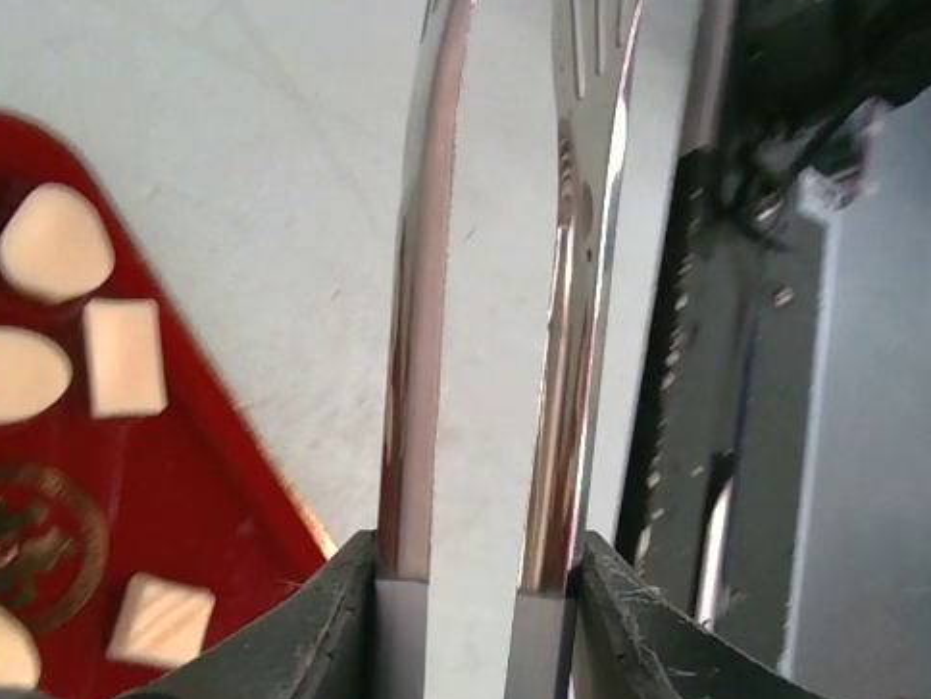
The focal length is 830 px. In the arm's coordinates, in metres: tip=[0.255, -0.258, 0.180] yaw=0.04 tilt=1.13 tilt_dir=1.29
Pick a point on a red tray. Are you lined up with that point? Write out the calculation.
Red tray: at (164, 495)
Spot straight below the gripper: (210, 560)
Gap right in the picture ≈ -0.016 m
Gap up in the picture ≈ 0.023 m
Picture right, in the arm's axes = (cos(yaw), sin(yaw)) = (cos(0.04), sin(0.04)) = (0.999, 0.040)
Picture up, in the arm's axes = (-sin(yaw), cos(yaw)) = (-0.040, 0.999)
Move = gap right × picture right + gap up × picture up = -0.016 × (0.999, 0.040) + 0.023 × (-0.040, 0.999) = (-0.017, 0.022) m
New position = tip + move = (0.255, -0.258) + (-0.017, 0.022) = (0.238, -0.236) m
Distance to move = √((-0.017)² + 0.022²) = 0.028 m
Lined up (within 0.02 m)? 0.028 ≥ 0.02, so no
